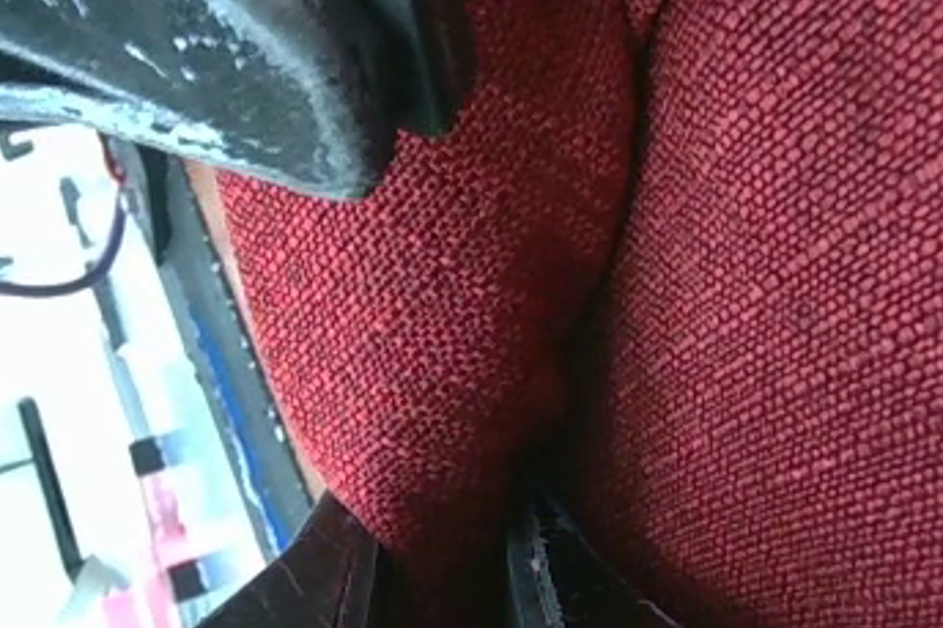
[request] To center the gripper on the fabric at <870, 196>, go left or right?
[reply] right
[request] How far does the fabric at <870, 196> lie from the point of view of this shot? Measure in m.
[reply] 0.072
